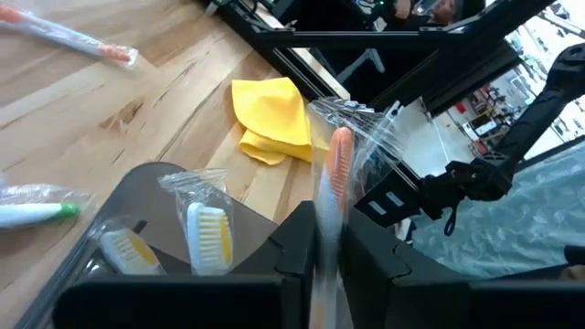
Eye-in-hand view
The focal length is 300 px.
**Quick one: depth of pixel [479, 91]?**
approx. 536.4 centimetres

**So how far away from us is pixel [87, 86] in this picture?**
approx. 24.7 centimetres

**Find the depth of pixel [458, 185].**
approx. 58.7 centimetres

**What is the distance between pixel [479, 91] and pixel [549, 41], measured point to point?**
approx. 118.0 centimetres

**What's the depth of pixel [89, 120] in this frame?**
approx. 23.2 centimetres

